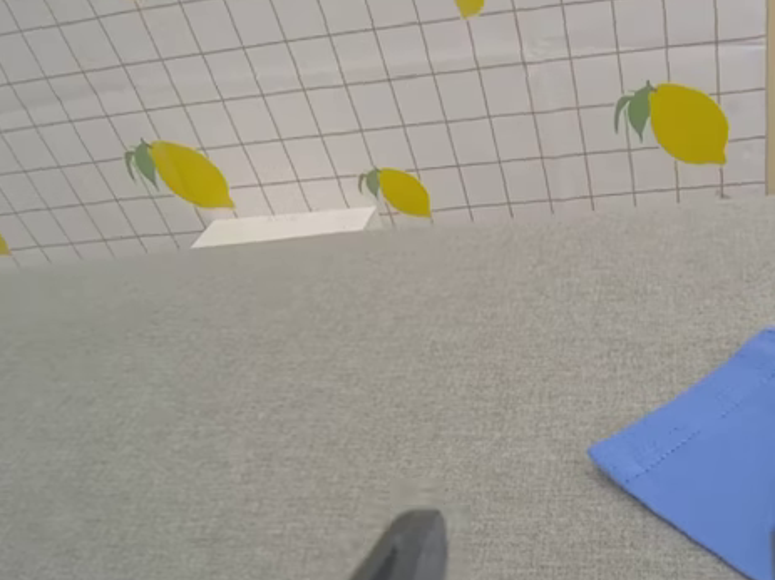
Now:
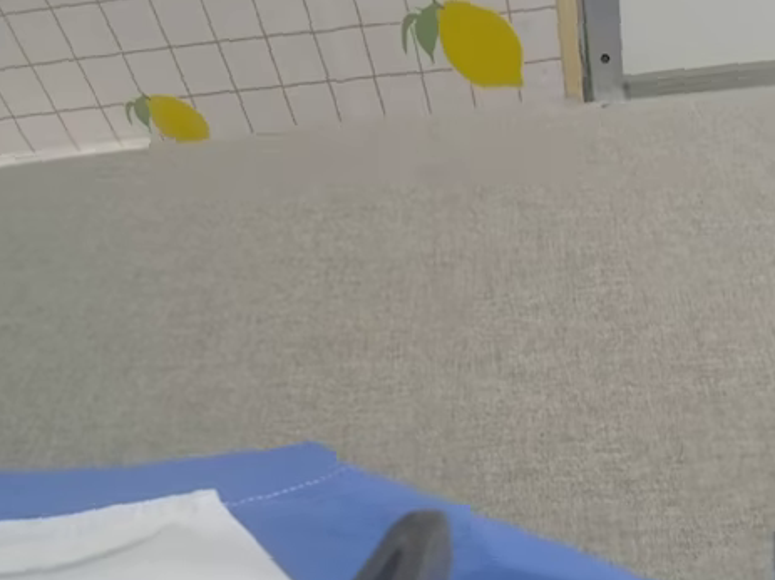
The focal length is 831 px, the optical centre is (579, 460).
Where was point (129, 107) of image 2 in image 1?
[362, 179]
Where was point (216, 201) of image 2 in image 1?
[496, 280]
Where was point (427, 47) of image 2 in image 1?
[637, 127]
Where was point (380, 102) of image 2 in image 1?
[588, 177]
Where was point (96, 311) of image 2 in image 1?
[401, 379]
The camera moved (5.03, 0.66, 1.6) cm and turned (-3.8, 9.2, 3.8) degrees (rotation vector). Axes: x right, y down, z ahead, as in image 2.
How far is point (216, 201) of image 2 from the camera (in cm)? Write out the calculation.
Match in image 1: (496, 280)
Lens distortion: small
With the camera's turn undone = (496, 280) rotated by (3.8, -9.2, -3.8) degrees = (341, 225)
Disparity in x = 341 - 216 = 125 px
Pixels from centre = 341 - 579 = -238 px
Depth = (focal length * move right - pixels from centre * move ahead) / disparity = (831 * 5.03 - (-238) * 1.6) / 125 = (4179.93 - (-380.8)) / 125 = 4560.73 / 125 = 36.5 cm
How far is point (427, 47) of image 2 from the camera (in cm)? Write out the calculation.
Match in image 1: (637, 127)
Lens distortion: small
With the camera's turn undone = (637, 127) rotated by (3.8, -9.2, -3.8) degrees = (478, 61)
Disparity in x = 478 - 427 = 51 px
Pixels from centre = 478 - 579 = -101 px
Depth = (focal length * move right - pixels from centre * move ahead) / disparity = (831 * 5.03 - (-101) * 1.6) / 51 = (4179.93 - (-161.6)) / 51 = 4341.53 / 51 = 85.1 cm
